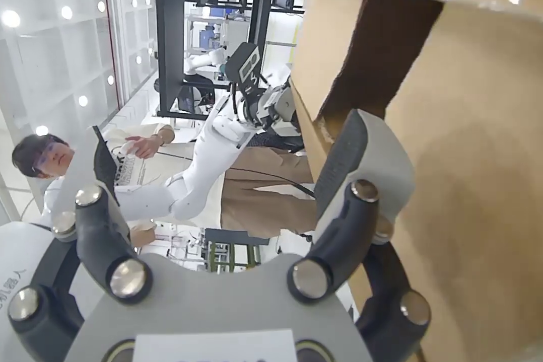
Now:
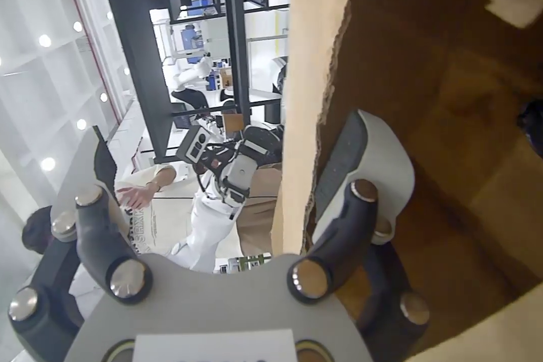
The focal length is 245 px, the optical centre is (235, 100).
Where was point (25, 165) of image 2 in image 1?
[20, 127]
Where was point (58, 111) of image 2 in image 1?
[63, 82]
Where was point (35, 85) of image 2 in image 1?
[47, 52]
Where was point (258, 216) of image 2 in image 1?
[245, 189]
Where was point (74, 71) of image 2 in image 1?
[87, 47]
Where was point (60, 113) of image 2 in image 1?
[64, 84]
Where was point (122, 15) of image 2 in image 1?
out of view
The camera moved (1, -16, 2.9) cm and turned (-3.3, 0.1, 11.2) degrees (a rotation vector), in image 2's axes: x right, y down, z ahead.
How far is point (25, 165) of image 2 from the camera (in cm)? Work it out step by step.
Same point in image 1: (20, 127)
Lens distortion: too large to triangulate
Depth by eye ≈ 353.5 cm
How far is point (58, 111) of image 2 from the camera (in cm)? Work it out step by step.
Same point in image 1: (63, 82)
Lens distortion: small
Corrected for the turn = (63, 82) rotated by (3.3, -0.1, -11.2) degrees = (60, 102)
Shift in y = 102 − 111 = -9 px, too small to triangulate
Depth by eye ≈ 432.7 cm
